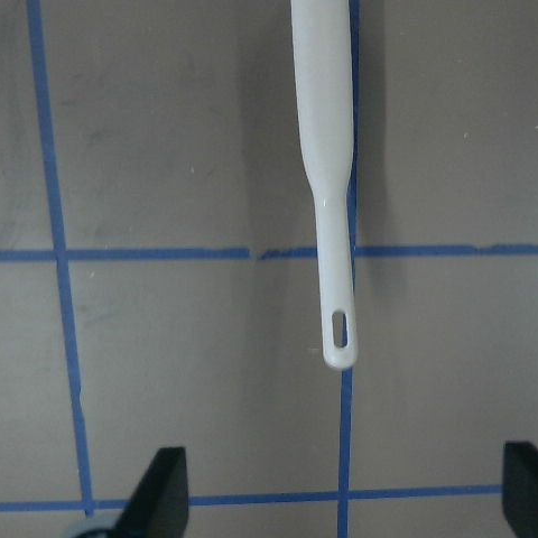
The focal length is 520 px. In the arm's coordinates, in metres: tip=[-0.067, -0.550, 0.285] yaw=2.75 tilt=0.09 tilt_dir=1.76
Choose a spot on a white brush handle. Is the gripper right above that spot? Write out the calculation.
White brush handle: pixel (319, 21)
Going straight down, the gripper lands at: (301, 279)
Error right in the image ≈ 0.013 m
Error up in the image ≈ 0.191 m
Image right, in the arm's axes = (cos(yaw), sin(yaw)) = (cos(2.75), sin(2.75)) = (-0.924, 0.382)
Image up, in the arm's axes = (-sin(yaw), cos(yaw)) = (-0.382, -0.924)
Move = error right × image right + error up × image up = 0.013 × (-0.924, 0.382) + 0.191 × (-0.382, -0.924) = (-0.085, -0.172) m
New position = tip + move = (-0.067, -0.550) + (-0.085, -0.172) = (-0.152, -0.722) m
Distance to move = √((-0.085)² + (-0.172)²) = 0.192 m
Lined up (within 0.02 m)? 0.192 ≥ 0.02, so no
